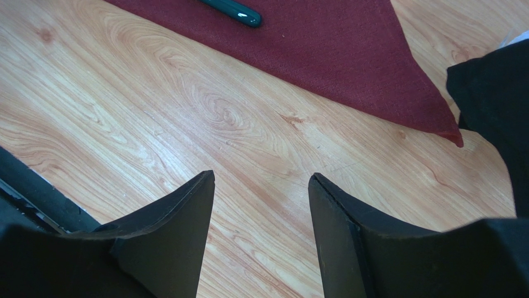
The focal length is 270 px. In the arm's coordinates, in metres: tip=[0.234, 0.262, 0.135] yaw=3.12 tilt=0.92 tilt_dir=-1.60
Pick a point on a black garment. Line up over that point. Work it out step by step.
Black garment: at (487, 83)
Spot straight below the gripper: (260, 169)
Error right in the picture ≈ 0.121 m
Error up in the picture ≈ 0.051 m
Picture right, in the arm's axes = (cos(yaw), sin(yaw)) = (cos(3.12), sin(3.12)) = (-1.000, 0.022)
Picture up, in the arm's axes = (-sin(yaw), cos(yaw)) = (-0.022, -1.000)
Move = error right * picture right + error up * picture up = 0.121 * (-1.000, 0.022) + 0.051 * (-0.022, -1.000) = (-0.122, -0.048) m
New position = tip + move = (0.234, 0.262) + (-0.122, -0.048) = (0.112, 0.214) m
Distance to move = sqrt((-0.122)^2 + (-0.048)^2) = 0.131 m
Lined up already (within 0.02 m)? 0.131 >= 0.02, so no
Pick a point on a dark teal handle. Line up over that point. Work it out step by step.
Dark teal handle: at (246, 15)
Spot straight below the gripper: (260, 169)
Error right in the picture ≈ -0.012 m
Error up in the picture ≈ 0.147 m
Picture right, in the arm's axes = (cos(yaw), sin(yaw)) = (cos(3.12), sin(3.12)) = (-1.000, 0.022)
Picture up, in the arm's axes = (-sin(yaw), cos(yaw)) = (-0.022, -1.000)
Move = error right * picture right + error up * picture up = -0.012 * (-1.000, 0.022) + 0.147 * (-0.022, -1.000) = (0.009, -0.147) m
New position = tip + move = (0.234, 0.262) + (0.009, -0.147) = (0.243, 0.115) m
Distance to move = sqrt(0.009^2 + (-0.147)^2) = 0.147 m
Lined up already (within 0.02 m)? 0.147 >= 0.02, so no
